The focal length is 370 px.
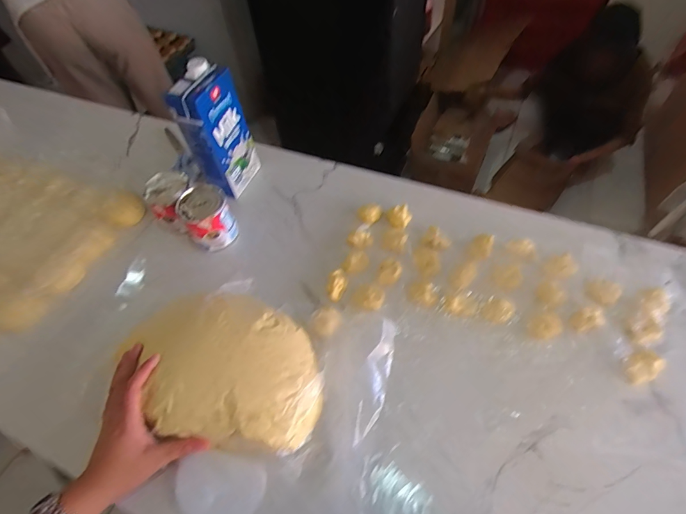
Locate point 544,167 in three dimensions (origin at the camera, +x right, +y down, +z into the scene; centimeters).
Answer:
(86.5, -38.4, 160.0)

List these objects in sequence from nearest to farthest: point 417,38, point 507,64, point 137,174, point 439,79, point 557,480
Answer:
point 557,480
point 137,174
point 417,38
point 507,64
point 439,79

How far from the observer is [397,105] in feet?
5.104

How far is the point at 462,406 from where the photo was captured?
1.465 ft

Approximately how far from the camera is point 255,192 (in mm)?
686

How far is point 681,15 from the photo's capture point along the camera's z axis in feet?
5.363

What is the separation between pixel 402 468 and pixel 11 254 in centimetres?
66.1

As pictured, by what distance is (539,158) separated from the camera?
1594 millimetres

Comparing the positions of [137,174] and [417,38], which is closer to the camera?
[137,174]

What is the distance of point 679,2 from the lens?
1609mm

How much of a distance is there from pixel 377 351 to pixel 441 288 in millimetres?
134

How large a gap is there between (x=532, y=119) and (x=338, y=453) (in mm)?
1862

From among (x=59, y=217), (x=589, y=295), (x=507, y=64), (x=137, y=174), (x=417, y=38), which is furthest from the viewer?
(x=507, y=64)

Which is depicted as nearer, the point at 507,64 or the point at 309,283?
the point at 309,283

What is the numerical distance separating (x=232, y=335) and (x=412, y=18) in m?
1.334

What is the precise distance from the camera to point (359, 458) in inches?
16.23

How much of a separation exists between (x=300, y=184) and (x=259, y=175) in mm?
93

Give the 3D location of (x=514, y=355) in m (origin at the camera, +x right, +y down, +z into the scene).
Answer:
(0.217, 0.124, 0.471)

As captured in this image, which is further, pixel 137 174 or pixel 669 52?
pixel 669 52

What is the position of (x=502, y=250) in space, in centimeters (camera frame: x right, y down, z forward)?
(23.6, -0.9, 55.0)

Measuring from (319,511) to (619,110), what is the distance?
165.3 centimetres

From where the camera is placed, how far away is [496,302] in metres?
0.502

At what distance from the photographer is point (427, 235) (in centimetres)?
58.1
